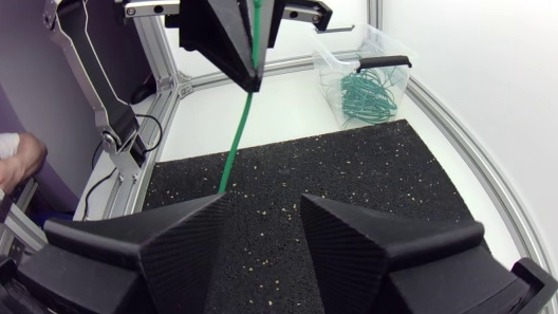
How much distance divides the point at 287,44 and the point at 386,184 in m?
0.562

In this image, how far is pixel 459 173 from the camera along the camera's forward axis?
383 millimetres

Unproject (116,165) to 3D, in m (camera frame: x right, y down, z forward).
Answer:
(-0.341, 0.025, 0.425)

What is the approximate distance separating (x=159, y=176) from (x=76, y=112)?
1.389 m

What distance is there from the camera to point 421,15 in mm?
466

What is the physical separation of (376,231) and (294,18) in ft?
0.530

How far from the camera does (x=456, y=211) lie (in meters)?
0.321

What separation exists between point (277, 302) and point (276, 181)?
0.215m

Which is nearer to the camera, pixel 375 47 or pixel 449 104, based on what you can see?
pixel 449 104

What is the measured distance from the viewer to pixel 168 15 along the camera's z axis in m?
0.134

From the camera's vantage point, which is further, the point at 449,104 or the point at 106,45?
the point at 106,45

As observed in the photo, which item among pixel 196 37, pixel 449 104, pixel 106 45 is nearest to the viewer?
pixel 196 37

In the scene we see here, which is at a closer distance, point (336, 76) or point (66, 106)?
point (336, 76)

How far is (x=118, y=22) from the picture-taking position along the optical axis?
0.118 metres

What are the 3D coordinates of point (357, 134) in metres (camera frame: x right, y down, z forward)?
(0.167, -0.045, 0.488)

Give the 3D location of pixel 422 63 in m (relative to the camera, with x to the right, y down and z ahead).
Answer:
(0.401, -0.246, 0.542)

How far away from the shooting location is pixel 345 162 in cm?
44.0

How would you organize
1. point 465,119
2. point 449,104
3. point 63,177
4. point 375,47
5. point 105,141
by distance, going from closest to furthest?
point 105,141 < point 465,119 < point 449,104 < point 375,47 < point 63,177

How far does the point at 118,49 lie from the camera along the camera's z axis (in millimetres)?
1472

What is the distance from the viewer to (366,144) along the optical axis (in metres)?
0.465

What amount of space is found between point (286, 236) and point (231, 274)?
0.328 ft

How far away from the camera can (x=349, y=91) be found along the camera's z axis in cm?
45.8

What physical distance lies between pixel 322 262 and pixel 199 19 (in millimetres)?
149
